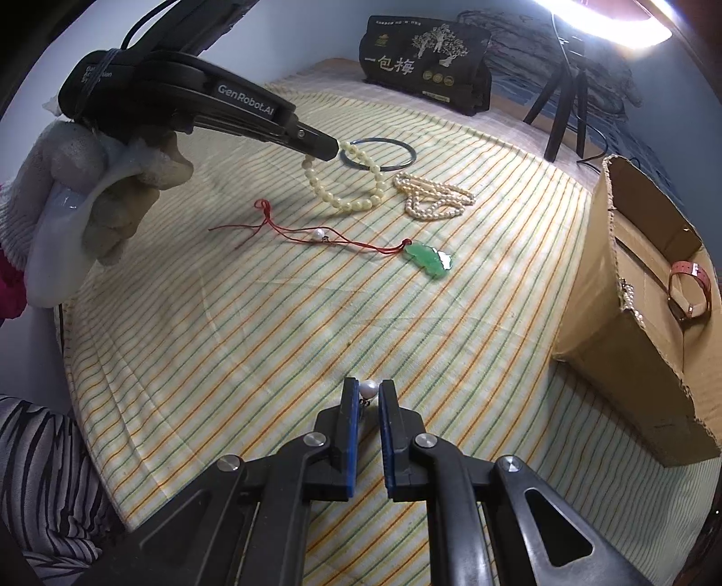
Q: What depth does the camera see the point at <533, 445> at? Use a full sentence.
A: The z-distance from the camera to the point at <533, 445> is 0.11 m.
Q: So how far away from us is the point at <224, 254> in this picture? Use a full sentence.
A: The camera is separated from the point at <224, 254> by 0.18 m.
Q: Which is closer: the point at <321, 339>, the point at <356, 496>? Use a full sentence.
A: Looking at the point at <321, 339> and the point at <356, 496>, what sits nearer the lens is the point at <356, 496>.
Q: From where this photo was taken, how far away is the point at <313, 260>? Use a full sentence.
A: The distance from the camera to the point at <313, 260> comes out to 0.17 m.
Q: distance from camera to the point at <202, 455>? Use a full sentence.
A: The point at <202, 455> appears at a camera distance of 0.12 m.
